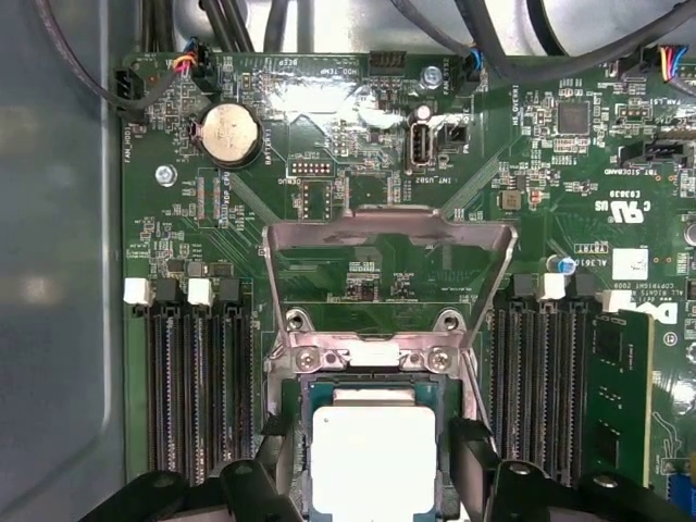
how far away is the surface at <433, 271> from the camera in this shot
Approximately 15.7 cm.
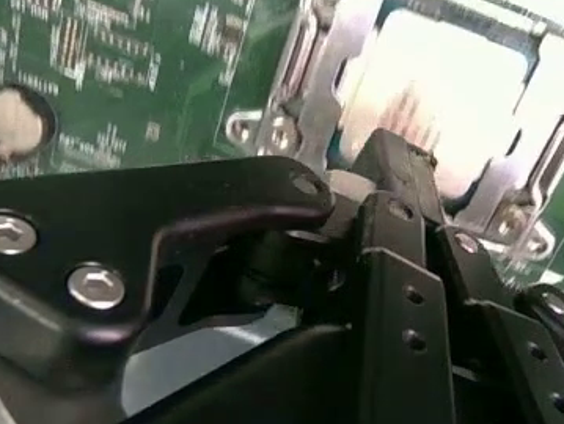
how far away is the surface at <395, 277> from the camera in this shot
Approximately 9.6 cm.
